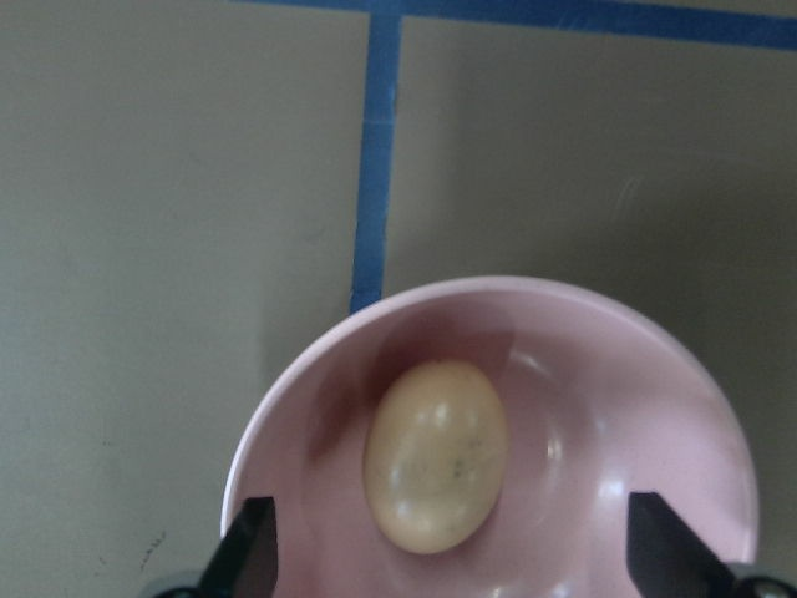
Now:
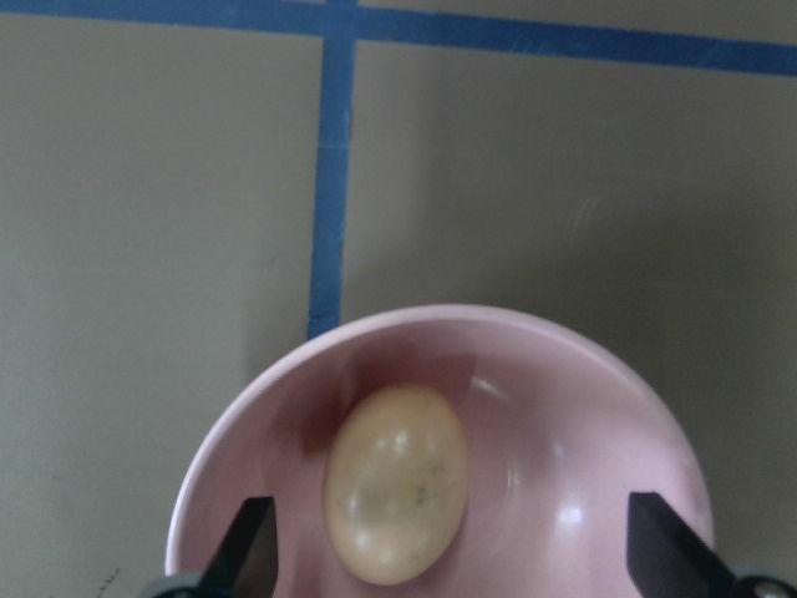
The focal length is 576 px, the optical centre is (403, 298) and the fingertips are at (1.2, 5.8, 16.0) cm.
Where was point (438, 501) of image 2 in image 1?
[475, 474]
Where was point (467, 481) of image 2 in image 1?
[506, 454]
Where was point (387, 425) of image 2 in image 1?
[427, 400]
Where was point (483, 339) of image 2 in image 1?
[524, 312]
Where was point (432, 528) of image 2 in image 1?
[470, 500]
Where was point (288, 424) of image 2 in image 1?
[330, 398]
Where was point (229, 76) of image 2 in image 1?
[277, 52]
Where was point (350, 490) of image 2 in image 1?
[390, 461]
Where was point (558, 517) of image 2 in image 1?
[597, 493]
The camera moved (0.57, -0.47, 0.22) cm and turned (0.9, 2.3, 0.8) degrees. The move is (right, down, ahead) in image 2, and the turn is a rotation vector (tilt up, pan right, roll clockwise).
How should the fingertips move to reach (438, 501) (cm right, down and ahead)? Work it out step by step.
Match in image 1: (475, 474)
Lens distortion: small
Corrected for the turn = (475, 474) rotated by (-0.9, -2.3, -0.8) degrees = (454, 482)
Parallax in y = 482 - 501 = -19 px
Pixels from centre = 482 - 298 = 184 px
Depth = (focal length * move down - pixels from centre * move ahead) / parallax = (576 * (-0.47) - 184 * 0.22) / (-19) = (-270.72 - 40.48) / (-19) = -311.2 / (-19) = 16.4 cm
Right of the camera = (x - centre x) * depth / focal length = (438 - 403) * 16.4 / 576 = 1.0 cm
Down from the camera = (y - centre y) * depth / focal length = (501 - 298) * 16.4 / 576 = 5.8 cm
Offset = (right, down, depth) - fingertips = (1.0, 5.8, 16.4) - (1.2, 5.8, 16.0) = (-0.2, 0.0, 0.4) cm
If I closed now, would that point be between the fingertips? yes
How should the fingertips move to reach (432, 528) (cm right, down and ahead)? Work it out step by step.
Match in image 1: (470, 500)
Lens distortion: small
Corrected for the turn = (470, 500) rotated by (-0.9, -2.3, -0.8) degrees = (450, 509)
Parallax in y = 509 - 528 = -19 px
Pixels from centre = 509 - 298 = 211 px
Depth = (focal length * move down - pixels from centre * move ahead) / parallax = (576 * (-0.47) - 211 * 0.22) / (-19) = (-270.72 - 46.42) / (-19) = -317.14 / (-19) = 16.7 cm
Right of the camera = (x - centre x) * depth / focal length = (432 - 403) * 16.7 / 576 = 0.8 cm
Down from the camera = (y - centre y) * depth / focal length = (528 - 298) * 16.7 / 576 = 6.7 cm
Offset = (right, down, depth) - fingertips = (0.8, 6.7, 16.7) - (1.2, 5.8, 16.0) = (-0.4, 0.9, 0.7) cm
If I closed now, would that point be between the fingertips? maybe
